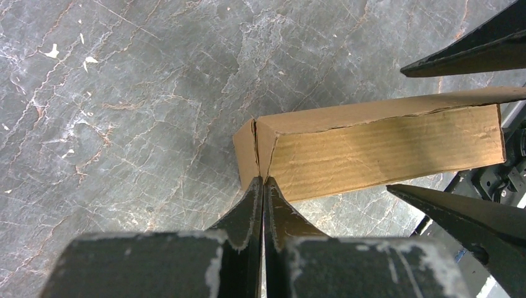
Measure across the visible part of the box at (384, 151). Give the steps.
True size ≈ 5.2 cm
Edges: (377, 101), (389, 182)
Size in the image = sqrt((389 - 377)^2 + (182 - 101)^2) = 82 px
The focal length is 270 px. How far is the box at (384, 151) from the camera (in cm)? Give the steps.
Depth = focal length * true size / size in the image = 270 * 5.2 / 82 = 17.1 cm
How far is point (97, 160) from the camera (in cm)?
20.7
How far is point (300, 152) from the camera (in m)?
0.157
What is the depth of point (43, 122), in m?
0.197
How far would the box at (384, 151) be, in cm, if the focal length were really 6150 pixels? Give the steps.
Depth = focal length * true size / size in the image = 6150 * 5.2 / 82 = 390.0 cm
